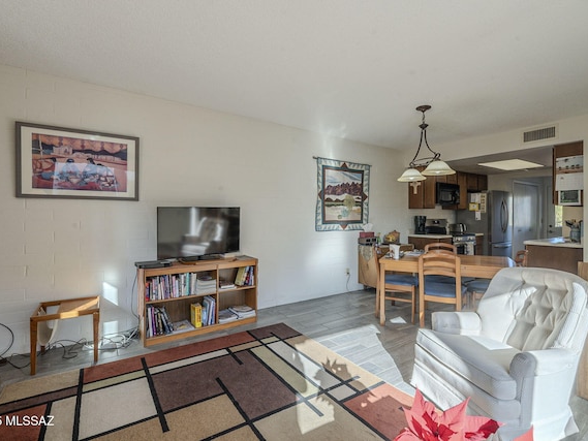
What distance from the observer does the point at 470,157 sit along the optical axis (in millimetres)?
4827

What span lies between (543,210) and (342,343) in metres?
7.37

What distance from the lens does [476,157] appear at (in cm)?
480

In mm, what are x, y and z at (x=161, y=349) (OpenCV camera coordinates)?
(-1235, 1208, 2834)

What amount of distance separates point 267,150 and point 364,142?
1868 millimetres

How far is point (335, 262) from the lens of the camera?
4819 millimetres

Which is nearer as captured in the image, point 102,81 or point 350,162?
point 102,81

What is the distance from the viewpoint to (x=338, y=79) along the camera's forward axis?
9.12ft

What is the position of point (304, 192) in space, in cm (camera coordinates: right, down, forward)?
(15, -41, 444)

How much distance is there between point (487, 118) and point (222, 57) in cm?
331

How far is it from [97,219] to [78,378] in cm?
140

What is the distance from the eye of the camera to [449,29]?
6.72 feet

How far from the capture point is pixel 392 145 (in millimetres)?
5286

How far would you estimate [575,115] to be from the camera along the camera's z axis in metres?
3.67

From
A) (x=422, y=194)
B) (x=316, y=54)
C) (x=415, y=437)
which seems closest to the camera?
(x=415, y=437)

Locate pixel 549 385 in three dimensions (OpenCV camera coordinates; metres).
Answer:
(1.38, 0.90, 1.64)

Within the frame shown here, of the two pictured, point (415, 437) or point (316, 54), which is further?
point (316, 54)

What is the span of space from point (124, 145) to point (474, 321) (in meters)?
3.52

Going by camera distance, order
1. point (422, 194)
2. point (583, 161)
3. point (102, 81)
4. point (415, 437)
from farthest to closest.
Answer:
point (422, 194) > point (583, 161) > point (102, 81) > point (415, 437)

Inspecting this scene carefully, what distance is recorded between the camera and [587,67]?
100 inches

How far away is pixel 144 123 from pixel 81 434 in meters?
2.70

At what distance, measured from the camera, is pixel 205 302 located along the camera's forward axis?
3273 mm

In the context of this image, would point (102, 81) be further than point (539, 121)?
No
